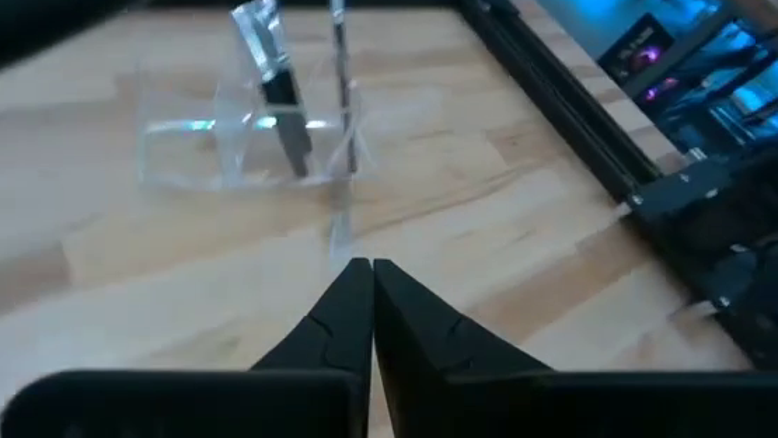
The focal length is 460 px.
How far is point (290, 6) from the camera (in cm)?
44.3
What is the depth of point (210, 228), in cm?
28.4
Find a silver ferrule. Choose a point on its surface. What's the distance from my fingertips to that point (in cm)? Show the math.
Where the fingertips would meet: at (374, 281), depth ~ 11.0 cm
Silver ferrule: at (255, 14), depth ~ 27.2 cm
Ahead = object depth - fingertip depth = 27.2 - 11.0 = 16.2 cm
Right of the fingertips ~ -5.6 cm
Down from the fingertips ~ -13.2 cm
Total distance = sqrt(ahead**2 + right**2 + down**2) = sqrt(16.2**2 + (-5.6)**2 + (-13.2)**2) = 21.6 cm
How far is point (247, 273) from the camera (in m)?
0.275
